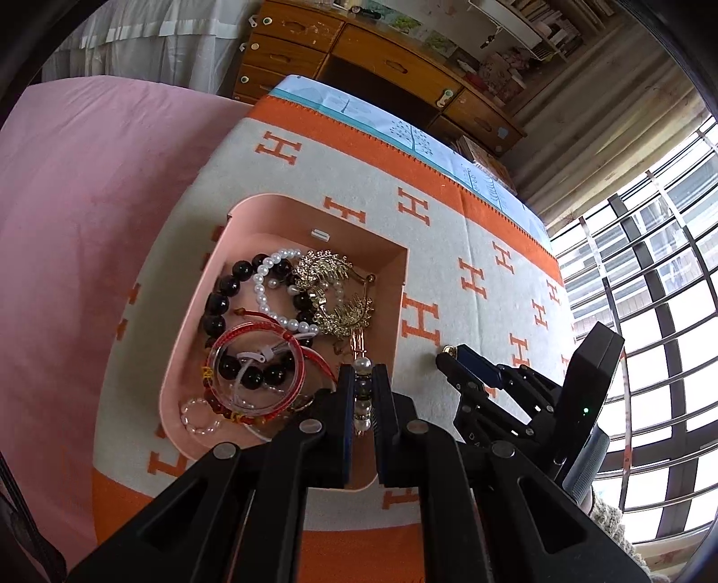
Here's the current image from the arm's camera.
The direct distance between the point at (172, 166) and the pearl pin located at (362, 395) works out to 17.3 in.
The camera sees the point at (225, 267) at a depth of 7.2 in.
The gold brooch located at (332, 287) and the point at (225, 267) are 3.4 in apart.
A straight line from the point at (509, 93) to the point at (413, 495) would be 56.7 in long.
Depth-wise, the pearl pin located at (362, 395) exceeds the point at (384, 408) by 0.9 in.
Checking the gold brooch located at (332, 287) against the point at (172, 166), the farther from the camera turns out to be the point at (172, 166).
